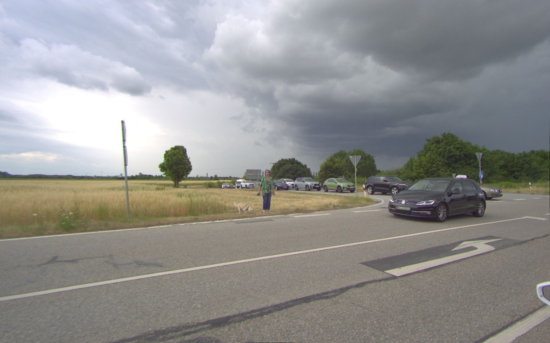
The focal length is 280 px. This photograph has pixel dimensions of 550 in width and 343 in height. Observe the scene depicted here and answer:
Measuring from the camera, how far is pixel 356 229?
7417 mm

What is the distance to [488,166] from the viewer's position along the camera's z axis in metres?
47.6

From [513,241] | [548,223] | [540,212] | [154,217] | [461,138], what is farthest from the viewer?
[461,138]

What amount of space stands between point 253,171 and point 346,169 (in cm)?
2296

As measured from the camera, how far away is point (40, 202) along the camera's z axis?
27.9 feet

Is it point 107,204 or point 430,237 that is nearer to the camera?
point 430,237

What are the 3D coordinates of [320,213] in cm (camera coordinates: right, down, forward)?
(153, 138, 1004)

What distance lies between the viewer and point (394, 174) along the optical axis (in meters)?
50.5

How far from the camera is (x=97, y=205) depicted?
843cm

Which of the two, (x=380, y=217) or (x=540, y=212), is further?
(x=540, y=212)

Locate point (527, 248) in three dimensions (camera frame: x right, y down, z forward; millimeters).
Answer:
(5069, 1471, 5719)

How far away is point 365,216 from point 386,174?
4578cm

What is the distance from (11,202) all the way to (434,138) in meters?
57.9

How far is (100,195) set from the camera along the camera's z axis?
10.2 m

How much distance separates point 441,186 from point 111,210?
12.2m

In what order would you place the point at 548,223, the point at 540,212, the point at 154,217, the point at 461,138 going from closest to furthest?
the point at 154,217, the point at 548,223, the point at 540,212, the point at 461,138

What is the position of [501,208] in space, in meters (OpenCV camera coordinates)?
(9.79, 1.48, 12.30)

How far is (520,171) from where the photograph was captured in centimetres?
4774

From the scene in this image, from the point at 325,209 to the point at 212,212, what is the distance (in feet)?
14.5

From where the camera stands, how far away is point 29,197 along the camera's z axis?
876 cm

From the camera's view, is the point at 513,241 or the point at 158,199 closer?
the point at 513,241

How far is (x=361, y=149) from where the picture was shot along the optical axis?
197ft

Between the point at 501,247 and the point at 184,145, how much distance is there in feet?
191
